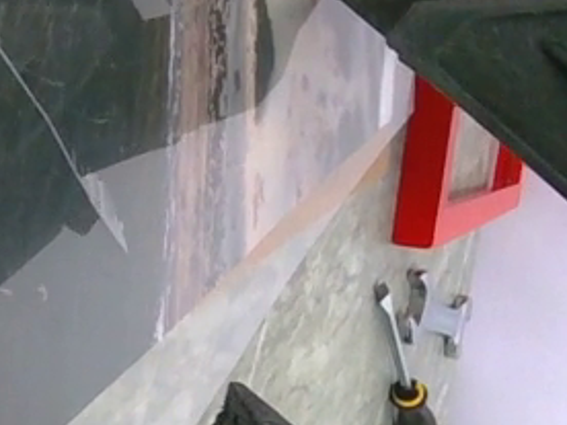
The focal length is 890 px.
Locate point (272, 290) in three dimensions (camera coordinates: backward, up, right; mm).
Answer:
(-313, -27, -5)

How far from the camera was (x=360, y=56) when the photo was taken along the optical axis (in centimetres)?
35.6

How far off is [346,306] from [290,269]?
0.293 ft

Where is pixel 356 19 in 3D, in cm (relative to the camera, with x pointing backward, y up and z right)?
(-34.2, 7.0, 2.5)

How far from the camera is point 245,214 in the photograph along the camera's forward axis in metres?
0.27

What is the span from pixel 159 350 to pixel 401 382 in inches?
12.03

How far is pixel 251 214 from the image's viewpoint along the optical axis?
0.28 m

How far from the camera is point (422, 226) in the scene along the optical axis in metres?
0.47

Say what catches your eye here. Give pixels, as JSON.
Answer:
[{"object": "clear sheet", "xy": [132, 409]}]

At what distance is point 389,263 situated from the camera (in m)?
0.48

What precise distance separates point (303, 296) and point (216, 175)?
11.2cm

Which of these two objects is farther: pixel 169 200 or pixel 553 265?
pixel 553 265

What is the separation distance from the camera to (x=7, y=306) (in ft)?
0.55

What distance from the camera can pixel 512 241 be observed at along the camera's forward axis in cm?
78.5

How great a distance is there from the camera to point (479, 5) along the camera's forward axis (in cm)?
23.5

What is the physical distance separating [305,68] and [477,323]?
54.0cm

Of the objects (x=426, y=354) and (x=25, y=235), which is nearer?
(x=25, y=235)

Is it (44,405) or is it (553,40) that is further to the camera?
(553,40)
